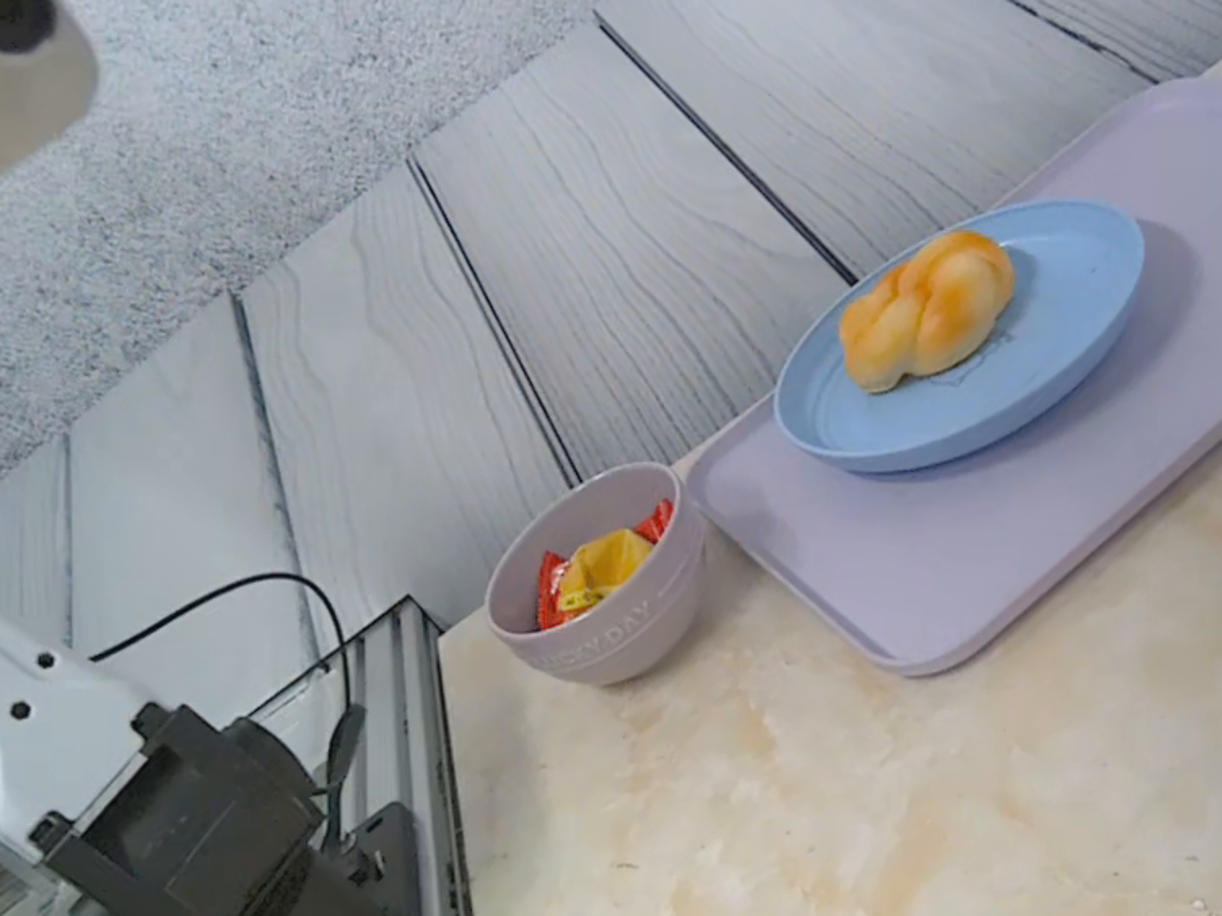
From the bun at (x=923, y=305), the spot where the bowl at (x=619, y=648) is lies, in the camera's frame, 15 cm to the left, 16 cm down and 5 cm back.
The direction the blue plate at (x=1079, y=344) must move sideways to be horizontally centred in the image is left.
Sliding the blue plate at (x=1079, y=344) over to the bowl at (x=619, y=648) would move it in the image in this vertical direction: down.
